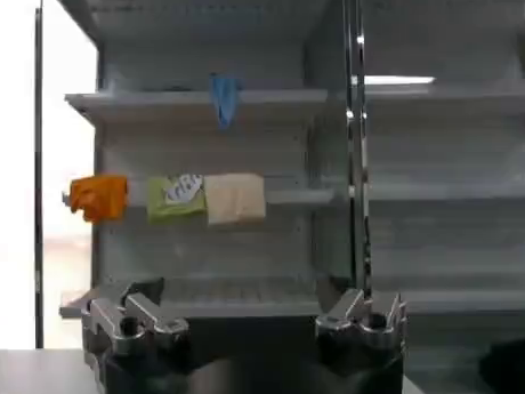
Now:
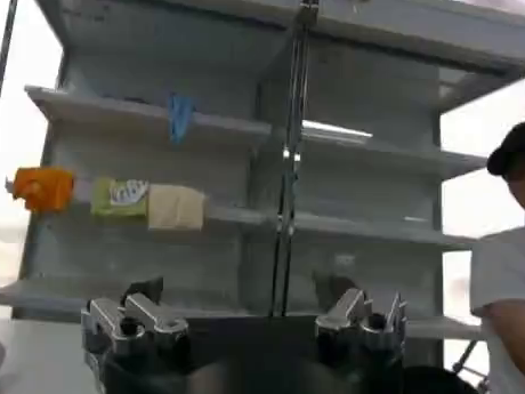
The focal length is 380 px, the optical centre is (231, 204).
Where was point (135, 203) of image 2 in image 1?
[191, 200]
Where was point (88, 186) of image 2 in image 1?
[143, 187]
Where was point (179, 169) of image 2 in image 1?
[232, 154]
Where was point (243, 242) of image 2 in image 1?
[311, 220]
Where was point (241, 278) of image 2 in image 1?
[314, 260]
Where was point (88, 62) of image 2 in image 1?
[123, 57]
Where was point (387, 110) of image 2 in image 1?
[459, 47]
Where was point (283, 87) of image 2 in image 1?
[336, 44]
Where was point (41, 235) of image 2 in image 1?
[105, 242]
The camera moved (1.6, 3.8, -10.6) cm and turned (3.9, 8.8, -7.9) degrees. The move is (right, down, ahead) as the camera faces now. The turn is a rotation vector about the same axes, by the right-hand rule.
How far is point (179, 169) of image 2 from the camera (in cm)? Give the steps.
Same point in image 1: (232, 154)
Lens distortion: small
Corrected for the turn = (232, 154) rotated by (-3.9, -8.8, 7.9) degrees = (179, 176)
Disparity in y = 176 - 169 = 7 px, too small to triangulate
Depth ≈ 170.0 cm
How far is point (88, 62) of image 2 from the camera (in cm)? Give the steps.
Same point in image 1: (123, 57)
Lens distortion: small
Corrected for the turn = (123, 57) rotated by (-3.9, -8.8, 7.9) degrees = (81, 61)
Disparity in x = 81 - 88 = -7 px, too small to triangulate
Depth ≈ 170.3 cm
